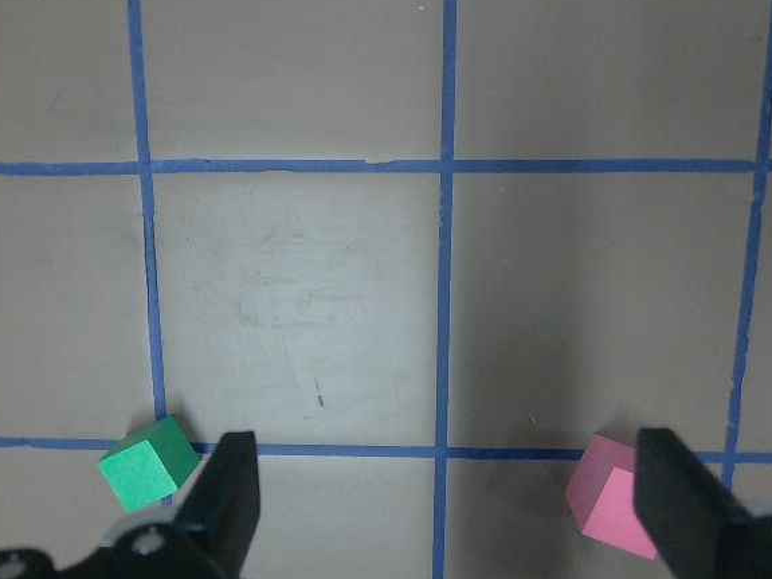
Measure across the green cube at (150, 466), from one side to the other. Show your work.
Actual size ≈ 5.6 cm
Edges: (132, 434), (167, 495)
Size in the image = √((167 - 132)² + (495 - 434)²) = 70 px
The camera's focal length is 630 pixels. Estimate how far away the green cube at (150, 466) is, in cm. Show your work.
Distance from the camera = focal length · actual size / size in the image = 630 · 5.6 / 70 = 50.4 cm
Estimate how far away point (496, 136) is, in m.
0.484
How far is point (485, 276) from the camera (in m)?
0.504
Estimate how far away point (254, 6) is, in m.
0.475
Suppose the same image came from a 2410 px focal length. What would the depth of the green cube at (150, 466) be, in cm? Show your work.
Distance from the camera = focal length · actual size / size in the image = 2410 · 5.6 / 70 = 192.8 cm
